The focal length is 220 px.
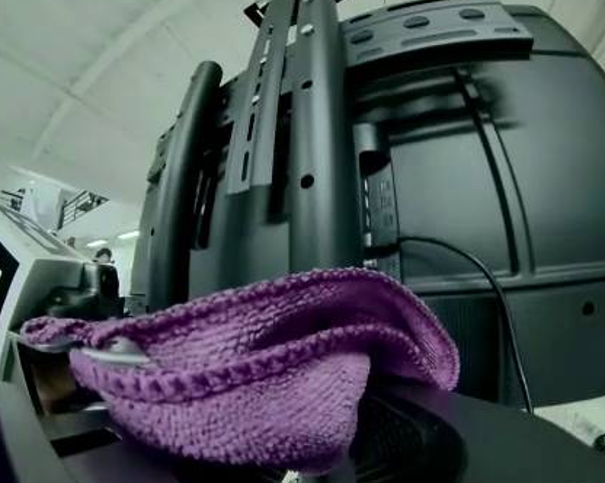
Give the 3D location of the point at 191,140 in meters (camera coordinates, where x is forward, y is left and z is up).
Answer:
(0.283, 0.155, 0.141)

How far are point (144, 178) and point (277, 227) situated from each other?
363.8 centimetres

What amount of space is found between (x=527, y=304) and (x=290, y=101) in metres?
0.328

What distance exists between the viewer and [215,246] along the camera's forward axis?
1.064ft

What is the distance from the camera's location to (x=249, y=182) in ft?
0.783

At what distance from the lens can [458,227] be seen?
0.183 meters

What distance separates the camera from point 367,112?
281 millimetres

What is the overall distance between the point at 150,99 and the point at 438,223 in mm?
2571

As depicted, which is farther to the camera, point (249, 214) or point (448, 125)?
point (249, 214)

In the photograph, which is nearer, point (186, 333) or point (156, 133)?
point (186, 333)

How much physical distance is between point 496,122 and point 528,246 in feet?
0.492

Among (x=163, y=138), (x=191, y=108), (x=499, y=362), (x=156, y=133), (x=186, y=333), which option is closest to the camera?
(x=186, y=333)

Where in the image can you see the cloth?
[245, 368]

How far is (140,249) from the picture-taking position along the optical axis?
59.8 cm

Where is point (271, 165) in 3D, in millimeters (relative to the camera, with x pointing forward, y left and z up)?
(230, 34, 81)

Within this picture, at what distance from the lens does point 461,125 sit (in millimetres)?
205

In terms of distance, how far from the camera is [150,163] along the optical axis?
2.641m

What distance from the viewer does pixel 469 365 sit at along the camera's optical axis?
0.129 meters

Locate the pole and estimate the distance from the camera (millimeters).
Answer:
(316,134), 147 millimeters
